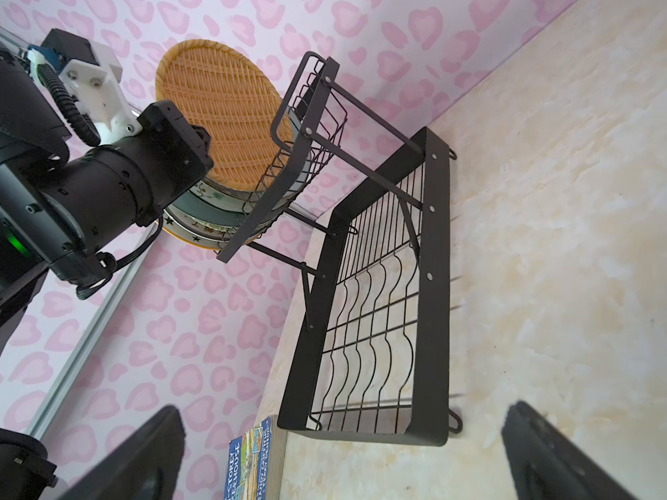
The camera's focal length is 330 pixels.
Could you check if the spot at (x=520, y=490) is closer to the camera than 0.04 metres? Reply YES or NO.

NO

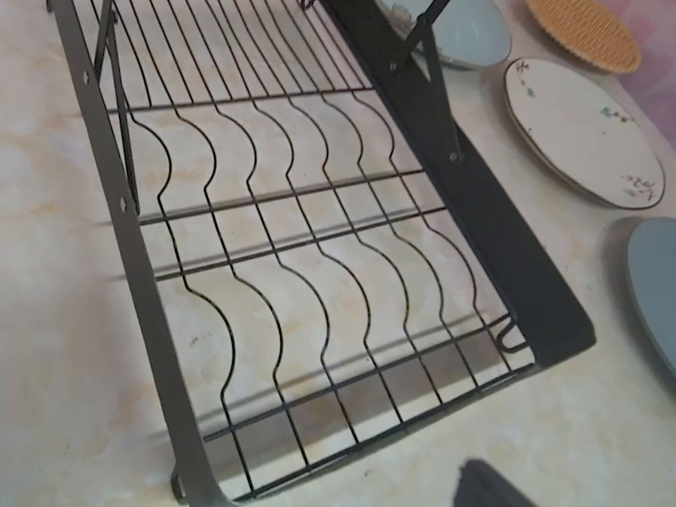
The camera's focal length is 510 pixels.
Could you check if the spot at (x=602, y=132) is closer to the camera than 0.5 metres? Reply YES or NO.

NO

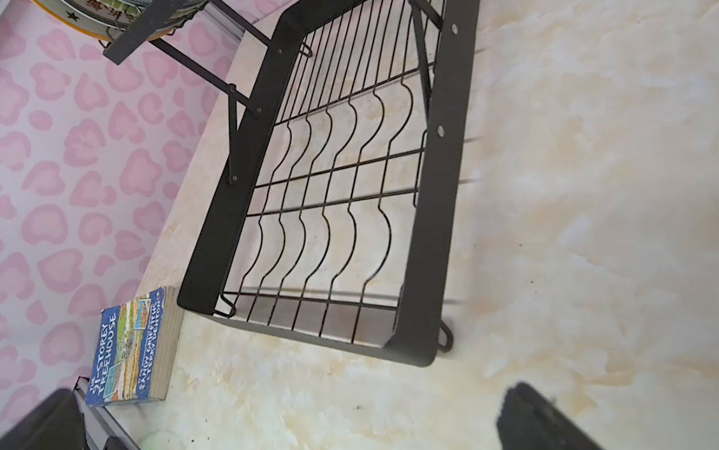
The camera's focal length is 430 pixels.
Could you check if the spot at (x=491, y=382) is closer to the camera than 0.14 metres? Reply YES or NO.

NO

